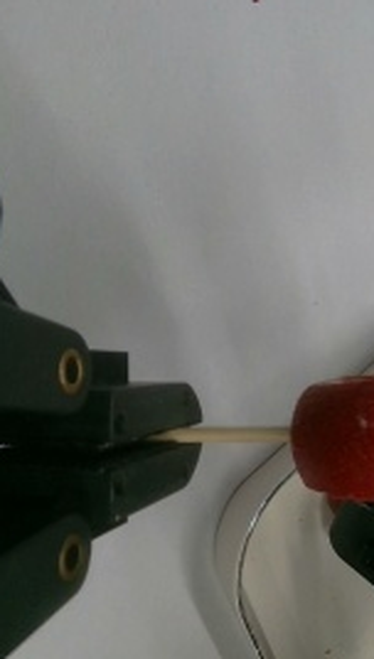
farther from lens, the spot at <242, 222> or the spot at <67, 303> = the spot at <242, 222>
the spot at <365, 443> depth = 6.8 centimeters
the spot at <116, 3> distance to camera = 13.0 centimeters
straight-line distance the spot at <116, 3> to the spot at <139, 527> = 13.2 centimeters
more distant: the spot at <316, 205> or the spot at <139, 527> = the spot at <316, 205>
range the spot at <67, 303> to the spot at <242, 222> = 6.0 centimeters
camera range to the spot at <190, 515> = 15.8 centimeters
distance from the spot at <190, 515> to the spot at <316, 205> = 10.7 centimeters
